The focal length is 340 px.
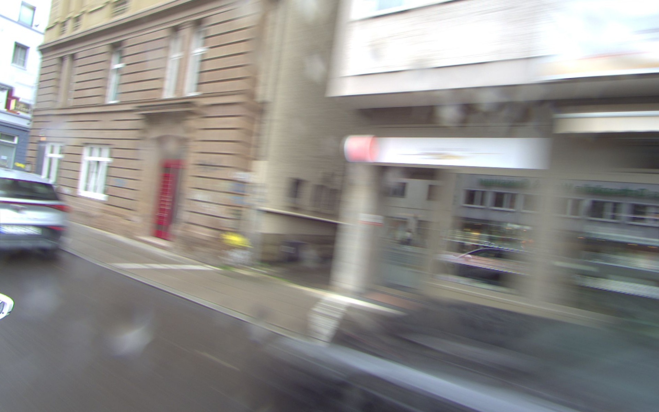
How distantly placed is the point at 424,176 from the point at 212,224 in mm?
4954

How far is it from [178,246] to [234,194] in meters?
2.05

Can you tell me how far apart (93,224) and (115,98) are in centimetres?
424

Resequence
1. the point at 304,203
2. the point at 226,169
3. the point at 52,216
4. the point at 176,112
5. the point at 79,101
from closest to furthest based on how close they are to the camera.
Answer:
the point at 52,216, the point at 226,169, the point at 176,112, the point at 304,203, the point at 79,101

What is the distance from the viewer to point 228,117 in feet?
26.6

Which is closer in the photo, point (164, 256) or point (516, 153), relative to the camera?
point (516, 153)

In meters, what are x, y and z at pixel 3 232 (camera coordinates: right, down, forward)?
(-5.41, 0.27, 5.61)

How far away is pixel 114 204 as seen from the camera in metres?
10.6

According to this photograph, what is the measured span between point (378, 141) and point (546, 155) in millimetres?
2741

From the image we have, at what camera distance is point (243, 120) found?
8026mm

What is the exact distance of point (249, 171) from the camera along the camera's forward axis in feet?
27.3

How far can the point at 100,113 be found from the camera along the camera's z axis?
447 inches

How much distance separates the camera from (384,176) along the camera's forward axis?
276 inches

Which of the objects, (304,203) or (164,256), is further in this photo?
(304,203)

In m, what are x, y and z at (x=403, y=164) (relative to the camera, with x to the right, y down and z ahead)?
(1.32, -0.89, 6.17)

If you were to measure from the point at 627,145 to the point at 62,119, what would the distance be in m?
16.7

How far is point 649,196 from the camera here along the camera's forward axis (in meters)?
9.31

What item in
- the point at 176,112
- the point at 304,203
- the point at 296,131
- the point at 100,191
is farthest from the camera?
the point at 100,191

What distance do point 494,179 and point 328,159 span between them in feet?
21.1

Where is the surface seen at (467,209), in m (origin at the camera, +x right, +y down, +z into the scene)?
(4.73, -0.19, 11.71)

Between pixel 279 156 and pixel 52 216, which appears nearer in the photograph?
pixel 52 216

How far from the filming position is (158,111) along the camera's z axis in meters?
9.00

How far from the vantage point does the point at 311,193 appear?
1071 cm
